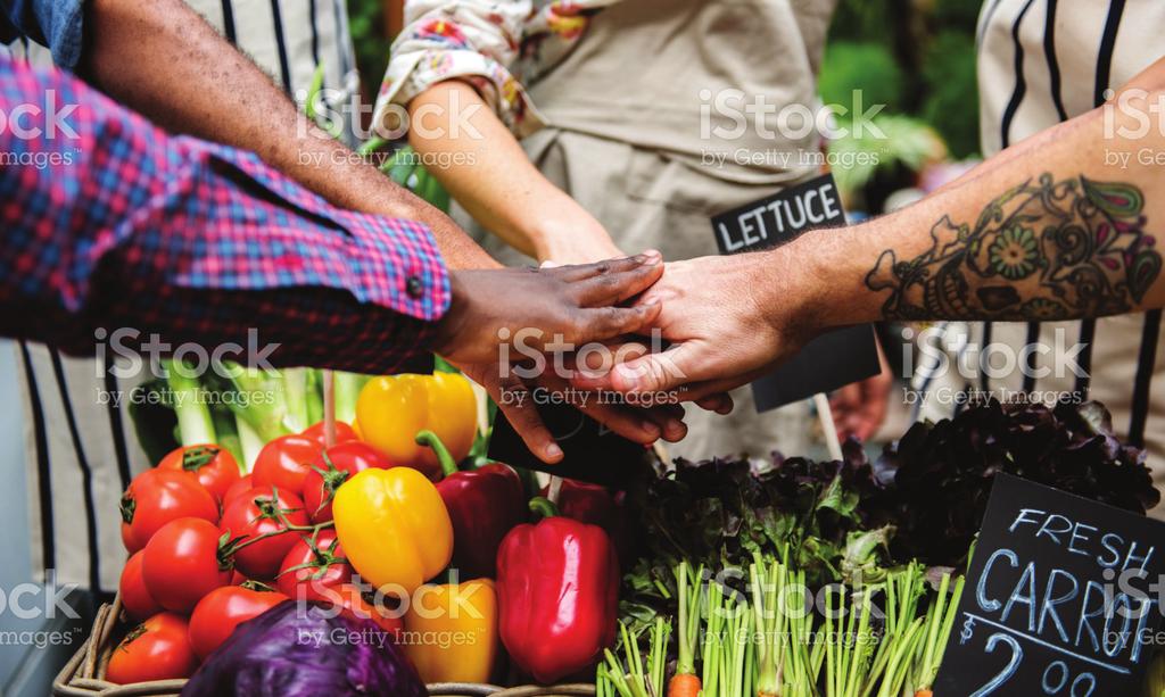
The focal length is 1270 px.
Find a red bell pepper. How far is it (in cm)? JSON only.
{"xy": [555, 594], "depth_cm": 76.4}
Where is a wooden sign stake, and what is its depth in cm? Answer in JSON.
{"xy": [827, 425], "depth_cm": 90.7}
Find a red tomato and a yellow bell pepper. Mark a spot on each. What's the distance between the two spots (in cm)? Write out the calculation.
Red tomato: pixel (226, 614), depth ~ 75.1 cm
Yellow bell pepper: pixel (393, 529), depth ~ 77.0 cm
Gap across the image ~ 10.7 cm
Depth gap = 77.0 - 75.1 = 1.9 cm
Distance = sqrt(gap across the image**2 + depth gap**2) = sqrt(10.7**2 + 1.9**2) = 10.9 cm
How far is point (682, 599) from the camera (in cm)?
77.1
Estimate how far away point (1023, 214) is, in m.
0.772
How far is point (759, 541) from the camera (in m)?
0.795
